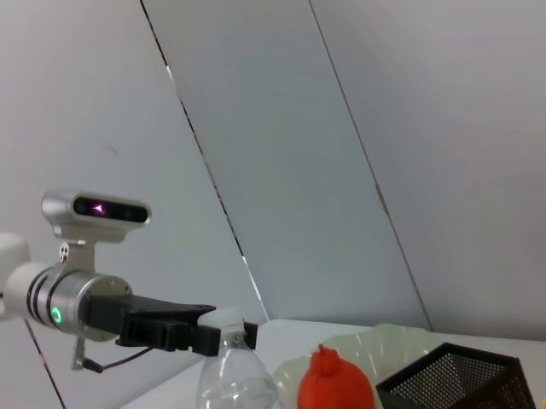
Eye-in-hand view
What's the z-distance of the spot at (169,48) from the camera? Approx. 997 mm
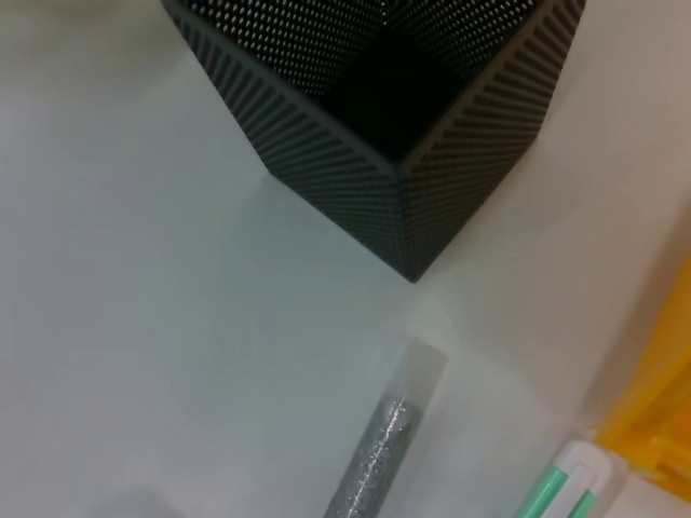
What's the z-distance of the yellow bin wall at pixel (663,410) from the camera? Approx. 140 mm
